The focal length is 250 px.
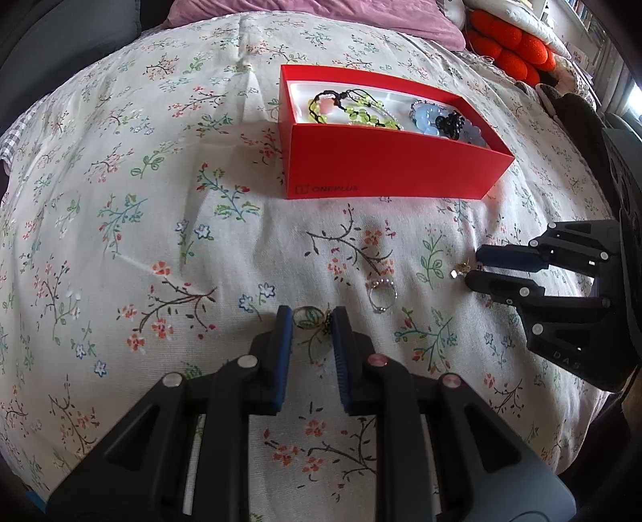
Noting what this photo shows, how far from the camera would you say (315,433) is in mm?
92

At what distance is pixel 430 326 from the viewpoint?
0.126 metres

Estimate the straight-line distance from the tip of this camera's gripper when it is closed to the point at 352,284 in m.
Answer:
0.029

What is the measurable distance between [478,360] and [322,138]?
16.0 cm

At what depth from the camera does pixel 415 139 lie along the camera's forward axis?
12.1 centimetres

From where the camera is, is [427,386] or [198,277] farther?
[198,277]

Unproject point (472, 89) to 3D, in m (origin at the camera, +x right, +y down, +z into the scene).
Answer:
(0.297, -0.299, 0.304)

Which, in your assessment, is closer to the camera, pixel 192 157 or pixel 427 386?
pixel 427 386

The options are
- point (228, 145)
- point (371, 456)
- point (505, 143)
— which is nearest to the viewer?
point (371, 456)

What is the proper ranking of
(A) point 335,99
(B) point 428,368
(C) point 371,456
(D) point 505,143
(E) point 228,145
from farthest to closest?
(D) point 505,143, (E) point 228,145, (A) point 335,99, (B) point 428,368, (C) point 371,456

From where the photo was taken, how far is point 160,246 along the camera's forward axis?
0.125 m

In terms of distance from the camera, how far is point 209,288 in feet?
0.391

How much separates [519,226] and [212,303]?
0.850 ft

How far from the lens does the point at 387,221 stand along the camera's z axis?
15.3 cm

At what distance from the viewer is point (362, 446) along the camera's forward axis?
0.298 feet

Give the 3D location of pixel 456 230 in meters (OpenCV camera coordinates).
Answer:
(0.107, -0.017, 0.159)

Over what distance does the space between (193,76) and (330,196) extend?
0.242 m

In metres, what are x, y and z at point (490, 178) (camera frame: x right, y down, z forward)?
(0.148, -0.061, 0.157)

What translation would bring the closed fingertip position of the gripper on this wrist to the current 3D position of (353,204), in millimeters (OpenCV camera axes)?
(28, -66, 25)

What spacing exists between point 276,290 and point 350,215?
0.215 feet

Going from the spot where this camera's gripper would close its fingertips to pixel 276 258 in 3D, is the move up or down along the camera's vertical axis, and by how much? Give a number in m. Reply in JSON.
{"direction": "up", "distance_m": 0.032}

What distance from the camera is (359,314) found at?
0.126m

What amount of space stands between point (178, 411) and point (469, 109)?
0.290m

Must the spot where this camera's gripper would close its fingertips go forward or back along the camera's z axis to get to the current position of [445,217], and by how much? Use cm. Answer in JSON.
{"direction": "forward", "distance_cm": 3.2}

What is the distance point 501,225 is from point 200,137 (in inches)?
10.30

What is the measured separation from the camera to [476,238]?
159 mm
